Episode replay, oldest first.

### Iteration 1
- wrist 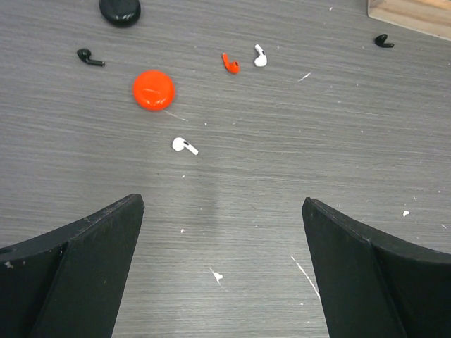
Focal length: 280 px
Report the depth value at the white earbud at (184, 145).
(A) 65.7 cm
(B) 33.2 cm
B


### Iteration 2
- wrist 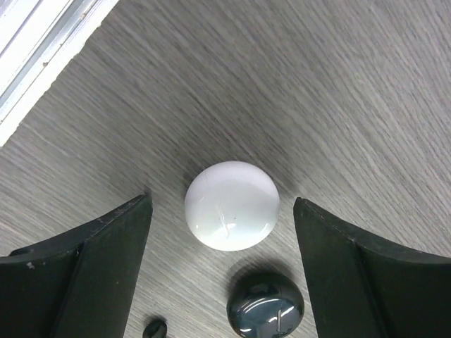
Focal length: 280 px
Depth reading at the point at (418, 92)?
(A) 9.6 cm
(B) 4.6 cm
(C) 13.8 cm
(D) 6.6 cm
C

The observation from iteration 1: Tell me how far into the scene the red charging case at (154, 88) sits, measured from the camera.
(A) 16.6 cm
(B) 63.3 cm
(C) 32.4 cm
C

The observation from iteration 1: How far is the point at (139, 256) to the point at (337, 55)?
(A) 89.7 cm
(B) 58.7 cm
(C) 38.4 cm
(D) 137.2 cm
C

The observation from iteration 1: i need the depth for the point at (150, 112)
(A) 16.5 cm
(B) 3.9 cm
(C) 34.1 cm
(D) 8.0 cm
C

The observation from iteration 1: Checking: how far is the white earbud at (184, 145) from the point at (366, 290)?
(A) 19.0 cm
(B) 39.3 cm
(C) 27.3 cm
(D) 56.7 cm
C

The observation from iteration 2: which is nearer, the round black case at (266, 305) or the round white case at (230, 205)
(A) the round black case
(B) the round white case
B

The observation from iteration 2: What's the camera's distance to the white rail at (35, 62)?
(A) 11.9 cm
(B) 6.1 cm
A

